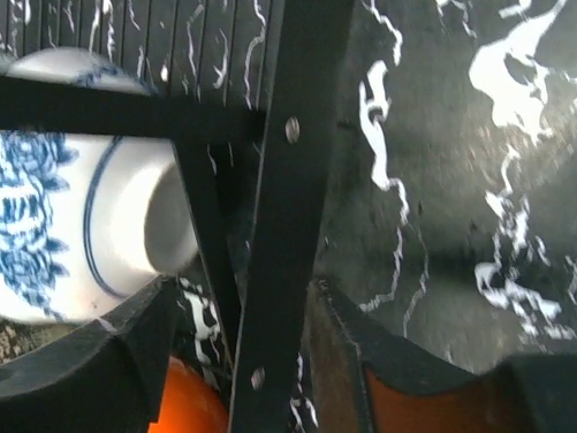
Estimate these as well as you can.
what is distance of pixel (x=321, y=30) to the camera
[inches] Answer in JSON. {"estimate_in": 7.4}
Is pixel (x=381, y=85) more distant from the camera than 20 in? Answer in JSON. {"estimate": false}
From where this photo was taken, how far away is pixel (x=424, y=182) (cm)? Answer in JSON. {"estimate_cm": 20.8}
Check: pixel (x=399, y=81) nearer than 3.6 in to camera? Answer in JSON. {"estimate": false}
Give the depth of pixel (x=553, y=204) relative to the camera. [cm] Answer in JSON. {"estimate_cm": 18.5}
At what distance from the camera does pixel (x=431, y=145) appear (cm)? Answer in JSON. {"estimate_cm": 20.5}
